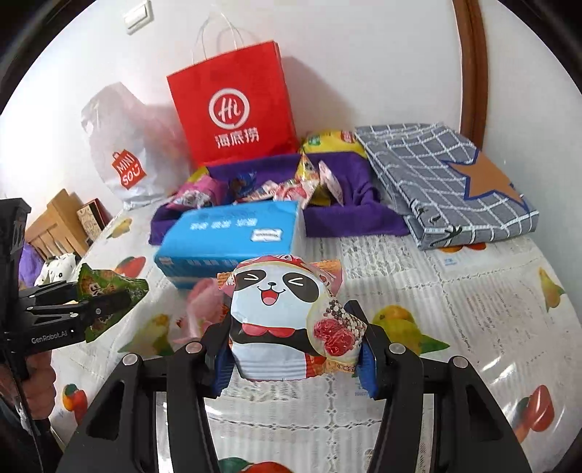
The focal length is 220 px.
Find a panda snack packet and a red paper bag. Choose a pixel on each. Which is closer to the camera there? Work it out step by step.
Panda snack packet: pixel (290, 329), depth: about 7.5 cm
Red paper bag: pixel (231, 99), depth: about 34.2 cm
Compare the depths: 7.5 < 34.2
Closer: panda snack packet
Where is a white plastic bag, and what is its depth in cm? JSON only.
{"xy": [140, 160], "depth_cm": 37.7}
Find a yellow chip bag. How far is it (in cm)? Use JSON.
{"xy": [332, 140], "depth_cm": 42.7}
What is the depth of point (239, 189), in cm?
32.5
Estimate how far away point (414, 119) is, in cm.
43.5
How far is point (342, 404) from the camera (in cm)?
13.1
